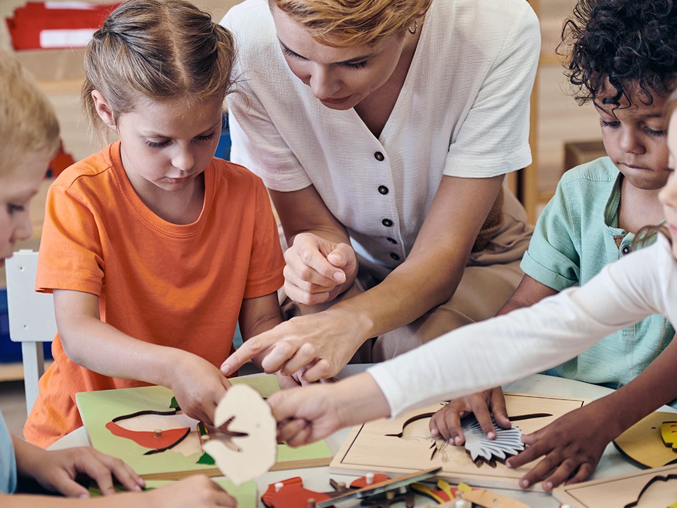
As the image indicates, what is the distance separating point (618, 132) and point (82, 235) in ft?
2.21

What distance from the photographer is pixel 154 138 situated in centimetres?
124

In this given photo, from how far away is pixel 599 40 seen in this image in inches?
48.8

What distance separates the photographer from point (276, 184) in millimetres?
1554

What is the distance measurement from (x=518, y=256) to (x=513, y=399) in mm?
540

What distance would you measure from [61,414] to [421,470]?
0.51 metres

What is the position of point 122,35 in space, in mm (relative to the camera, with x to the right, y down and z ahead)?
(-276, -278, 1268)

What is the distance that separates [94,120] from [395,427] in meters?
0.62

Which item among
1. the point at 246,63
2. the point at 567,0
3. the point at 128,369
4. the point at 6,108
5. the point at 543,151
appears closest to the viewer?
the point at 6,108

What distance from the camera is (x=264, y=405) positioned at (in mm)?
893

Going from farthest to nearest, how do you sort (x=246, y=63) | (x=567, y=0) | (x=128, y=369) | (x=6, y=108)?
1. (x=567, y=0)
2. (x=246, y=63)
3. (x=128, y=369)
4. (x=6, y=108)

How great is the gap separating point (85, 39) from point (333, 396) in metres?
1.73

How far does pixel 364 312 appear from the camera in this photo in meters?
1.30

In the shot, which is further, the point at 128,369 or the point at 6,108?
the point at 128,369

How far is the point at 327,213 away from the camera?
1.58m

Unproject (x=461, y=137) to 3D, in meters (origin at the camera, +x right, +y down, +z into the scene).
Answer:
(0.18, -0.17, 1.50)

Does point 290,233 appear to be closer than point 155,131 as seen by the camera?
No

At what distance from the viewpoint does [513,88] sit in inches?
58.5

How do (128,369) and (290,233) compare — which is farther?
(290,233)

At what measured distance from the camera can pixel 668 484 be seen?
1.00 meters

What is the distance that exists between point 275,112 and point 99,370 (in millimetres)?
509

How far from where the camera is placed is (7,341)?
236 cm

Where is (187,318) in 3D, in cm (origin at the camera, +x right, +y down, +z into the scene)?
(-21, 9, 136)
